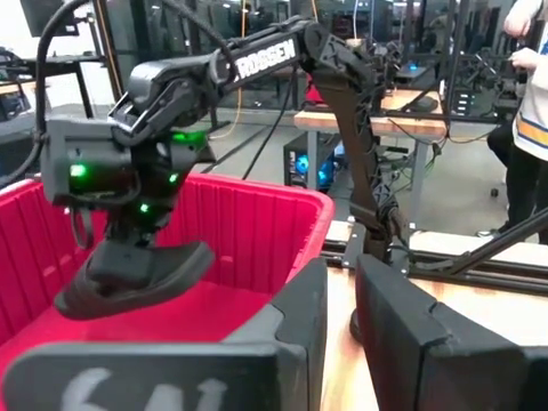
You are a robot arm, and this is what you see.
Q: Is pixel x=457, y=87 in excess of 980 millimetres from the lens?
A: yes
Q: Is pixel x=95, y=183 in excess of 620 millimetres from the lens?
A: no
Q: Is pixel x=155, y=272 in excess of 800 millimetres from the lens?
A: no
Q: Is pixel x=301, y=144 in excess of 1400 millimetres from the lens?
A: yes
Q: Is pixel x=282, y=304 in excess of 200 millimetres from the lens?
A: no
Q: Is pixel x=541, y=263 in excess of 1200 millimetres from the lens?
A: no
